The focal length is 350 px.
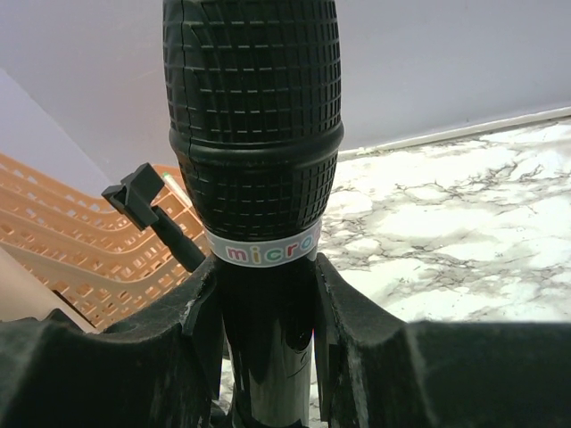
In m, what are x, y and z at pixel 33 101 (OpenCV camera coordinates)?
(-0.533, -0.242, 0.723)

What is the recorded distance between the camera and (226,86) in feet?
0.256

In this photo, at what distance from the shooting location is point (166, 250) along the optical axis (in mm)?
526

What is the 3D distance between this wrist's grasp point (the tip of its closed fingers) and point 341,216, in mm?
333

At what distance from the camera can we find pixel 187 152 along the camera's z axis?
0.088 meters

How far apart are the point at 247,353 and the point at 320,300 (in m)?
0.045

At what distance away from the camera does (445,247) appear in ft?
1.227

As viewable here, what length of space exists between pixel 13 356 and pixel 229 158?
6.0cm

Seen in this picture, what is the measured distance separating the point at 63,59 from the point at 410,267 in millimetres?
684

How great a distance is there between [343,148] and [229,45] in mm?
533

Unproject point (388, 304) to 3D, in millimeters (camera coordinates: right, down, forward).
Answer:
(102, 90, 356)

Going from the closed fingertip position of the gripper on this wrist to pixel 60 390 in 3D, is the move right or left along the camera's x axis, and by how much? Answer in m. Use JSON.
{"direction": "left", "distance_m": 0.021}

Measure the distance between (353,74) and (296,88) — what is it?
1.606 ft

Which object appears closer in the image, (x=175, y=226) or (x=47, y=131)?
(x=175, y=226)

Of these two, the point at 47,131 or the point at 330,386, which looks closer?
the point at 330,386

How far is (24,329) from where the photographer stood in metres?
0.035

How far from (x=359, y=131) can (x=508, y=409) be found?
23.55 inches

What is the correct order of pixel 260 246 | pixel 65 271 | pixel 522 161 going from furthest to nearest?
pixel 522 161
pixel 65 271
pixel 260 246

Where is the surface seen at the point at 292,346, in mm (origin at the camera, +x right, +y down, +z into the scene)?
(1, 47, 127)

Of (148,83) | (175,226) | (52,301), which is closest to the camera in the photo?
(52,301)

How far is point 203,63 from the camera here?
7.6 centimetres

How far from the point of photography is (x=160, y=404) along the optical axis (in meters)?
0.064

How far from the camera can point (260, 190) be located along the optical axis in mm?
90

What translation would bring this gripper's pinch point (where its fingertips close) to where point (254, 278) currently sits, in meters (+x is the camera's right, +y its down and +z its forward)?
(-0.004, 0.000, -0.042)

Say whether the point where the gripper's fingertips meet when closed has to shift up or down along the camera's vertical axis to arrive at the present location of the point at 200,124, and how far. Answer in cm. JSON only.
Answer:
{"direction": "up", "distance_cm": 4.2}

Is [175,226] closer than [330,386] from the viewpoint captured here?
No

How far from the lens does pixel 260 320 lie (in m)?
0.117
